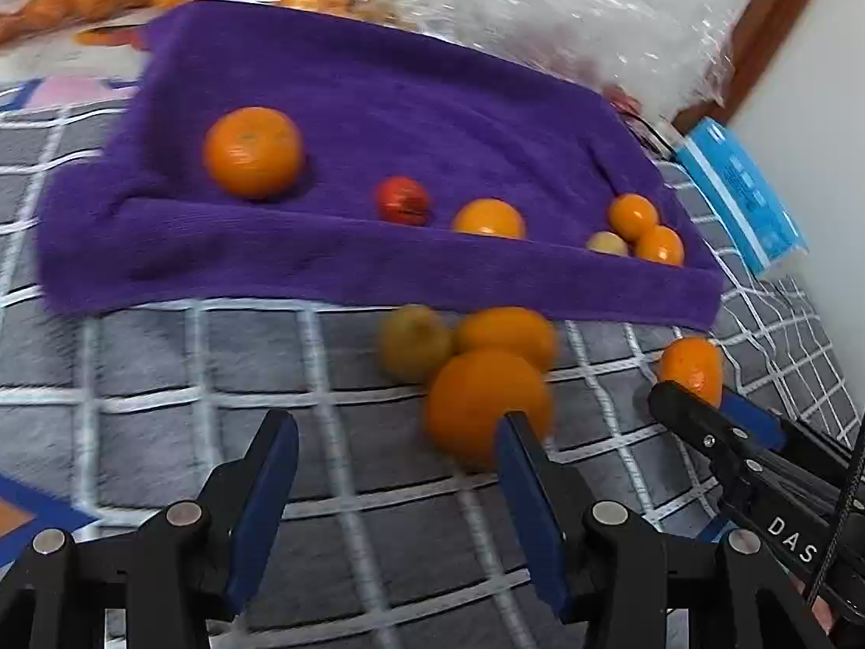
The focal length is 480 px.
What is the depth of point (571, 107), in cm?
35.3
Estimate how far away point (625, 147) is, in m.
0.329
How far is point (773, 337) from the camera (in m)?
0.286
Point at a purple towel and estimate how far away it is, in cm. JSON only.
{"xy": [134, 225], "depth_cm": 13.3}
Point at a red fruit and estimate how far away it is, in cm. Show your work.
Location: (402, 200)
Edge pixels: (375, 201), (429, 201)
Span in the image = 429 - 375 = 54 px
True span: about 2.4 cm
Depth = focal length * true span / span in the image = 480 * 2.4 / 54 = 21.3 cm
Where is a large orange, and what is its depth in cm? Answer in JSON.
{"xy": [255, 154], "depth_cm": 18.0}
